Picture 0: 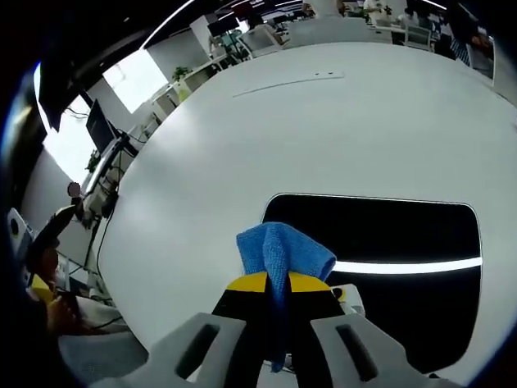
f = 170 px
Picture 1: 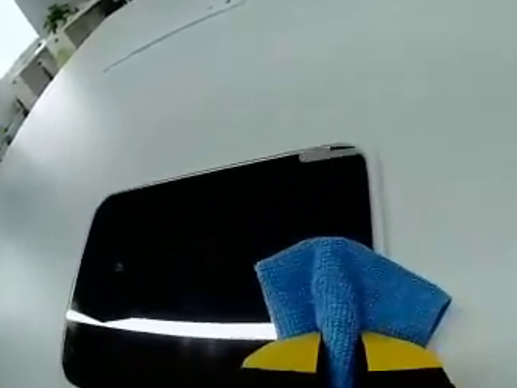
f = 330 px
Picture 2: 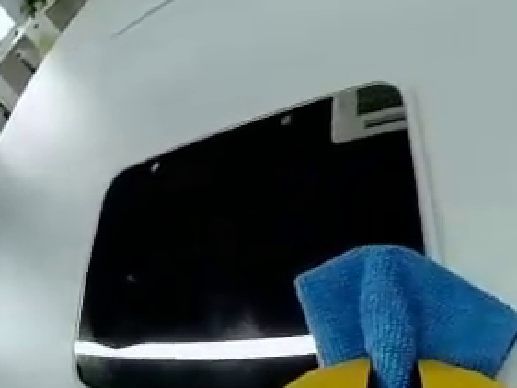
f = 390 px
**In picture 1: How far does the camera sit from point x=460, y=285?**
Roughly 12.0 centimetres.

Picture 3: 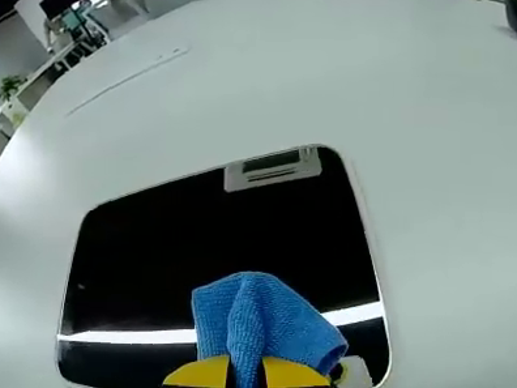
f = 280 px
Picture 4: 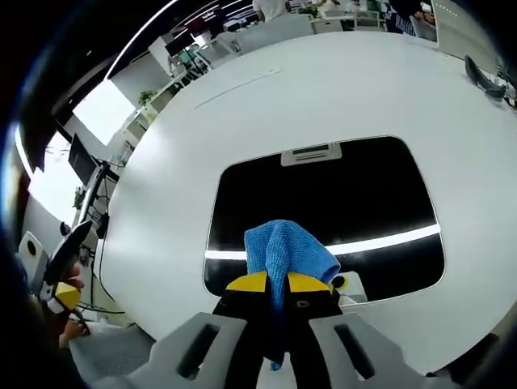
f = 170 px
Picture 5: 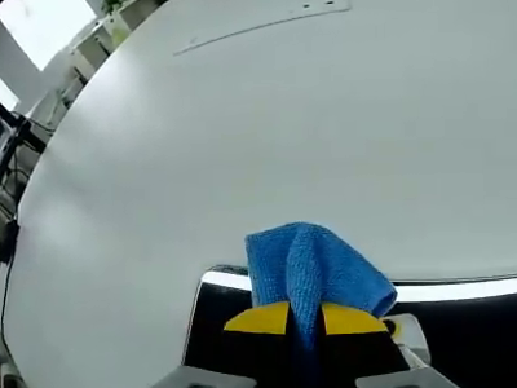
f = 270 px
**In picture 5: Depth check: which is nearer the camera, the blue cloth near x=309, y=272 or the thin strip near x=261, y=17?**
The nearer one is the blue cloth.

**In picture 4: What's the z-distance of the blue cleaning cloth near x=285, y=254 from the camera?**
It's 10.9 centimetres away.

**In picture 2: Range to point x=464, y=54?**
I'd estimate 18.0 centimetres.

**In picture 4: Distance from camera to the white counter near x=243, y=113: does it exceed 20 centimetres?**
yes

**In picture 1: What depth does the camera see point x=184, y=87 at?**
It's about 31.3 centimetres away.

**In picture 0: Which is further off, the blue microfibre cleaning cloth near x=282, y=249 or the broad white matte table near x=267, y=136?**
The more distant is the broad white matte table.

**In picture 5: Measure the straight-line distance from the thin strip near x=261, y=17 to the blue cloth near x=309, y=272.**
36.5 centimetres or so.

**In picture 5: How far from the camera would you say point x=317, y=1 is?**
Close to 30.5 centimetres.

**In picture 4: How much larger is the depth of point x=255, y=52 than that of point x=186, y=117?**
About 19.5 centimetres.

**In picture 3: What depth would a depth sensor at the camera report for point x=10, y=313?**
Its depth is about 18.2 centimetres.

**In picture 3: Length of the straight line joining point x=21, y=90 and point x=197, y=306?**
484.6 centimetres or so.

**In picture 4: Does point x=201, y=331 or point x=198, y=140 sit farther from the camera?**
Point x=198, y=140 is more distant.

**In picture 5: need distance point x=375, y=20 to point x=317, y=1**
Roughly 11.1 centimetres.

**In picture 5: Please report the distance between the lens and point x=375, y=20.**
That's 23.9 centimetres.

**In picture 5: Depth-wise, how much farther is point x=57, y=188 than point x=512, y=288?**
Approximately 25.7 centimetres.

